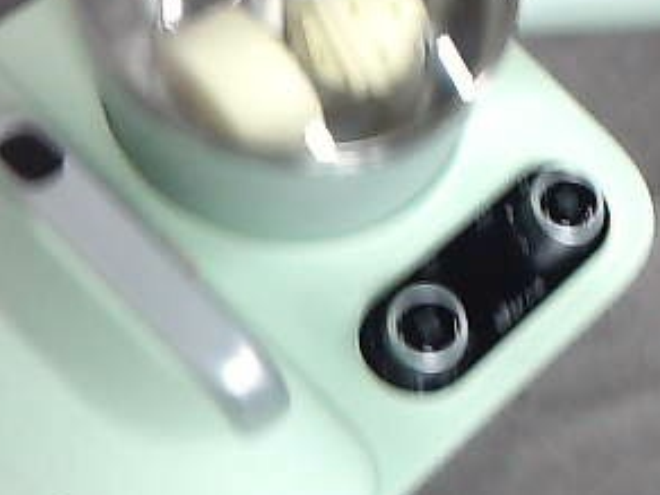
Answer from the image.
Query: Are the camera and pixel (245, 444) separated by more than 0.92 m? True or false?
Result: False.
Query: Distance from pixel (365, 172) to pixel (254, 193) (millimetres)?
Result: ~43 mm.
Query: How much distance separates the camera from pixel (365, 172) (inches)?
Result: ~14.5 in.
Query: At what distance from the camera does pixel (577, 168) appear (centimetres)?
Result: ~45.8 cm.
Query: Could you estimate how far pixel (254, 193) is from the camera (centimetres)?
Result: ~38.3 cm.
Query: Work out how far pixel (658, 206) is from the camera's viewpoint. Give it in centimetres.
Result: ~51.8 cm.
